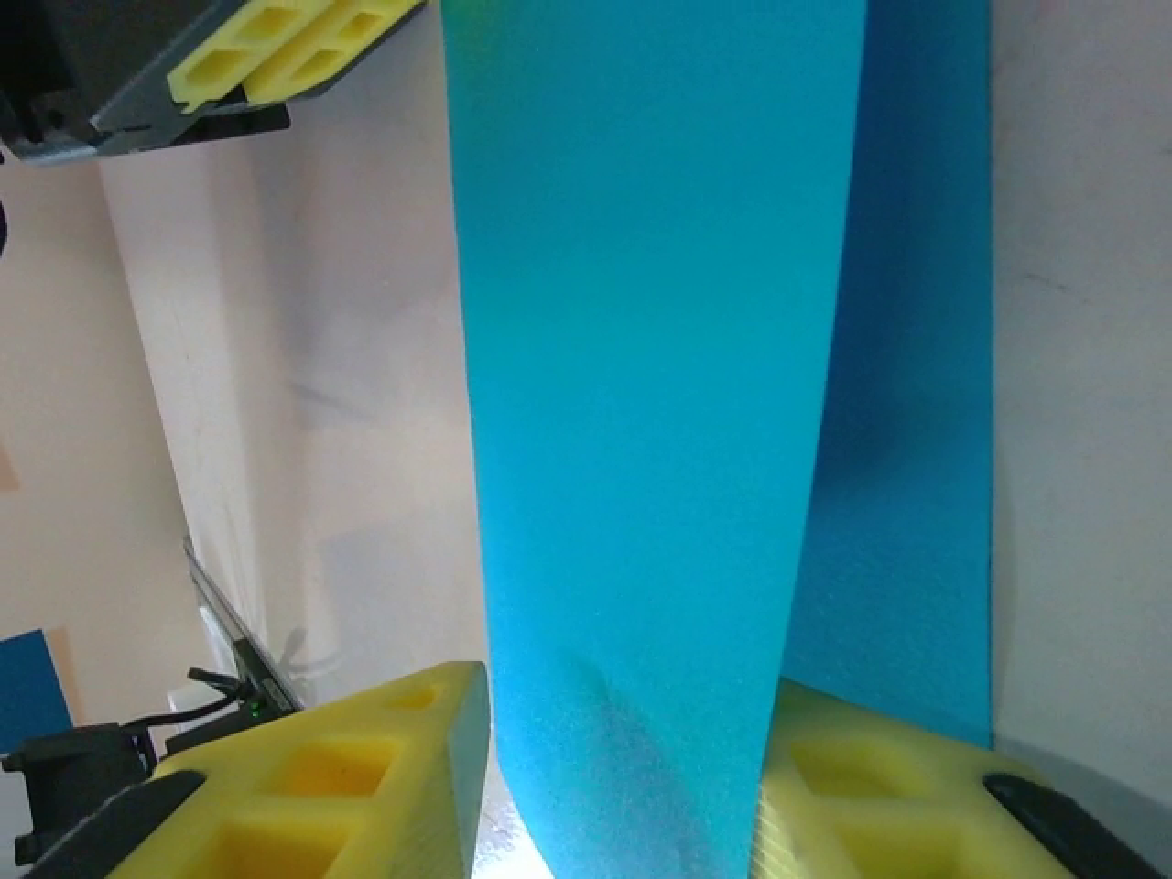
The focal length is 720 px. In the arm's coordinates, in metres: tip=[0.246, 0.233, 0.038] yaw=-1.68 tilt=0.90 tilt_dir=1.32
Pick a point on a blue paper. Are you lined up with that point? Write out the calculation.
Blue paper: pixel (889, 627)
Spot straight below the gripper: (737, 619)
Error right in the image ≈ 0.024 m
Error up in the image ≈ 0.012 m
Image right, in the arm's axes = (cos(yaw), sin(yaw)) = (cos(-1.68), sin(-1.68)) = (-0.109, -0.994)
Image up, in the arm's axes = (-sin(yaw), cos(yaw)) = (0.994, -0.109)
Move = error right * image right + error up * image up = 0.024 * (-0.109, -0.994) + 0.012 * (0.994, -0.109) = (0.009, -0.025) m
Goal = tip + move = (0.246, 0.233) + (0.009, -0.025) = (0.255, 0.208) m
Length of the move = sqrt(0.009^2 + (-0.025)^2) = 0.027 m
Lined up (within 0.02 m)? 0.027 >= 0.02, so no
